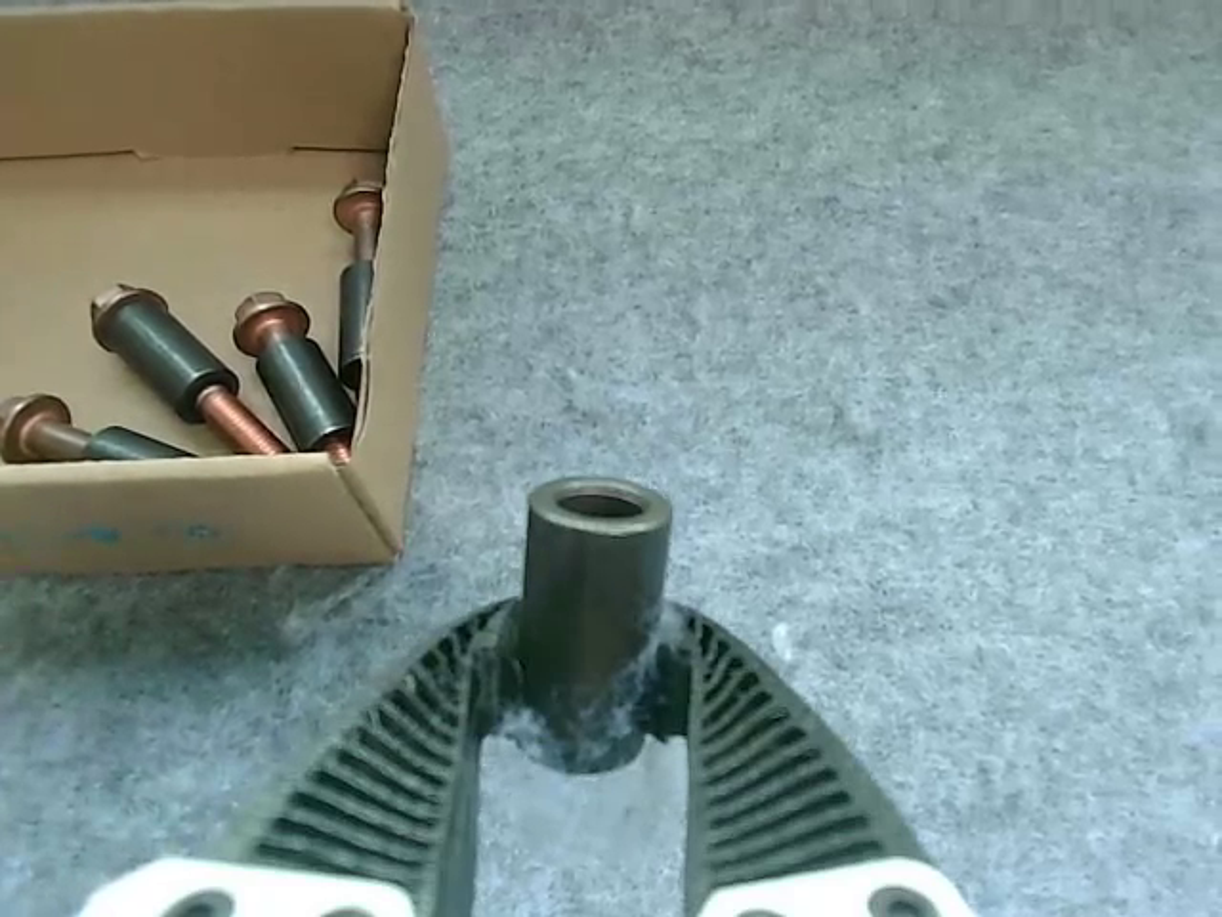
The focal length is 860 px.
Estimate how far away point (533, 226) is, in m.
0.272
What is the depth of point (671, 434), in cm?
23.5
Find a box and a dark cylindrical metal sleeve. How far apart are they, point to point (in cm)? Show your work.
Box: at (184, 138), depth ≈ 27.9 cm
Dark cylindrical metal sleeve: at (316, 409), depth ≈ 22.0 cm
Gap across the image ≈ 11.1 cm
Depth gap = 27.9 − 22.0 = 5.9 cm
Total distance = √(gap across the image² + depth gap²) = √(11.1² + 5.9²) = 12.6 cm
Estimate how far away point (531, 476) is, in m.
0.230
